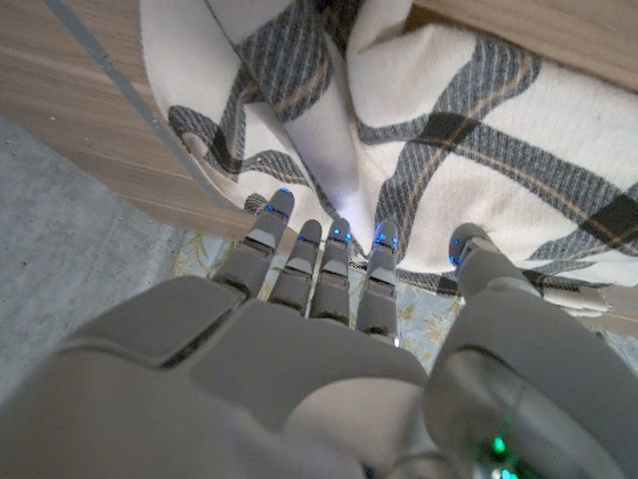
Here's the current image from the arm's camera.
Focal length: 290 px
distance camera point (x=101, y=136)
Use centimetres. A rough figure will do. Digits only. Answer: 40
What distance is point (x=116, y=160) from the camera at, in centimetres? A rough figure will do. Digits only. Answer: 46
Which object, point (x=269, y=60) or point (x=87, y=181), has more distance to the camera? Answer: point (x=87, y=181)
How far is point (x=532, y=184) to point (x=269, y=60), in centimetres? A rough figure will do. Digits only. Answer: 22
